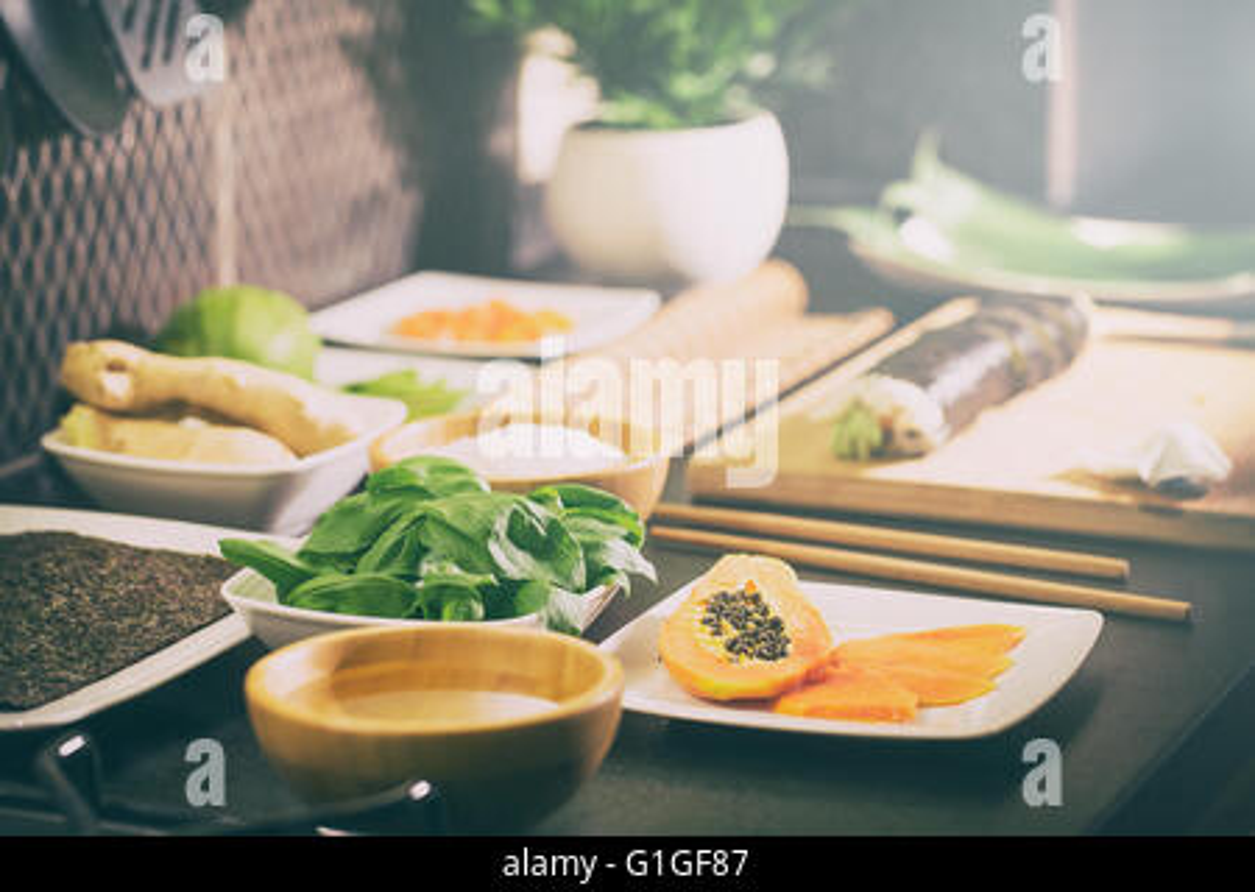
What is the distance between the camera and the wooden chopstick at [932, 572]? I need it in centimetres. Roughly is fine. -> 107
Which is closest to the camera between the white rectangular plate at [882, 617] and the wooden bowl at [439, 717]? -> wooden bowl
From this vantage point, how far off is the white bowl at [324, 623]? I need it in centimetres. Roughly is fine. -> 91
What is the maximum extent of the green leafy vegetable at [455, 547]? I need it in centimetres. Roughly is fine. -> 15
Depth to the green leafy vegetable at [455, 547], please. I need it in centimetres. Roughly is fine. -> 92
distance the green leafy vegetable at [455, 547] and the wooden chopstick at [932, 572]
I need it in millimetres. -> 244
